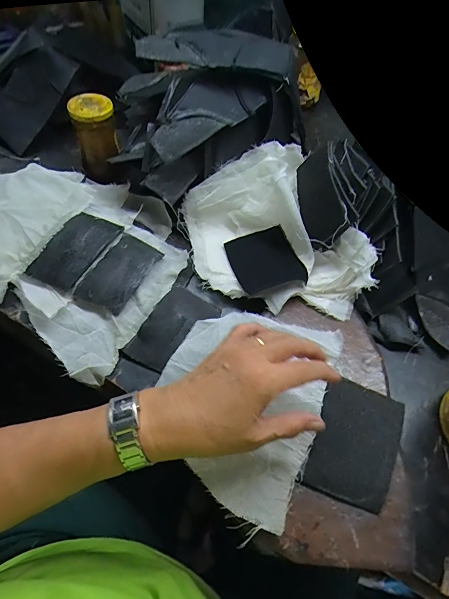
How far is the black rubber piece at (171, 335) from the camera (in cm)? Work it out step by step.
Edge pixels: (199, 297), (135, 362)
Actual size ≈ 10.3 cm
Size in pixels = √((199 - 135)² + (362 - 297)²) = 91 px
Focal length ≈ 360 px
Distance from the camera = focal length · actual size / size in pixels = 360 · 10.3 / 91 = 40.7 cm
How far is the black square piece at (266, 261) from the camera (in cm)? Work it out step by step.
Edge pixels: (233, 272), (295, 253)
Actual size ≈ 8.1 cm
Size in pixels = √((295 - 233)² + (272 - 253)²) = 65 px
Distance from the camera = focal length · actual size / size in pixels = 360 · 8.1 / 65 = 44.9 cm
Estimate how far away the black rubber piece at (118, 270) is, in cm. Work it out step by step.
Edge pixels: (142, 241), (94, 305)
Actual size ≈ 9.6 cm
Size in pixels = √((142 - 94)² + (305 - 241)²) = 80 px
Distance from the camera = focal length · actual size / size in pixels = 360 · 9.6 / 80 = 43.2 cm
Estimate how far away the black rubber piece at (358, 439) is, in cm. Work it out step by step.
Edge pixels: (371, 390), (339, 501)
Actual size ≈ 10.8 cm
Size in pixels = √((371 - 339)² + (501 - 390)²) = 116 px
Distance from the camera = focal length · actual size / size in pixels = 360 · 10.8 / 116 = 33.5 cm
